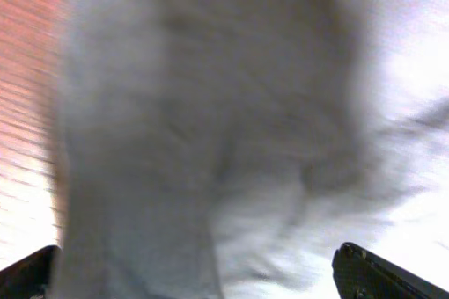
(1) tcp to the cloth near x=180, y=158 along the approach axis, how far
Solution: 2 in
